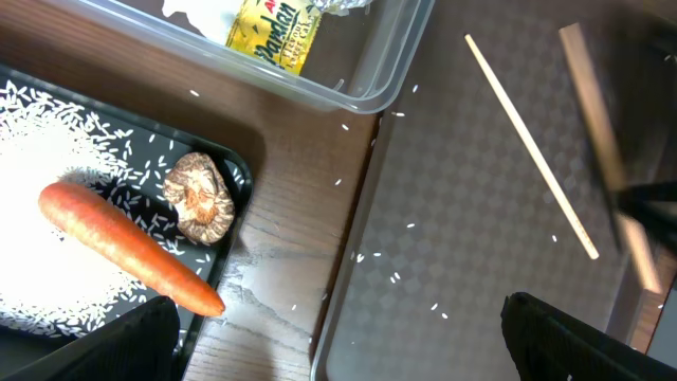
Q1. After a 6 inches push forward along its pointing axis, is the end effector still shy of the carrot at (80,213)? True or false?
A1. false

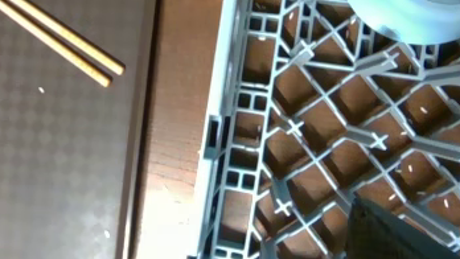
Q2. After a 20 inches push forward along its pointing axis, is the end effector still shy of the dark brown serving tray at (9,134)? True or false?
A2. false

